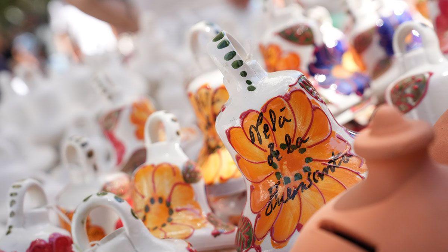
Query: What's the range from the camera to the white ceramic bell at (175, 192) in centimetres?
Result: 51.4
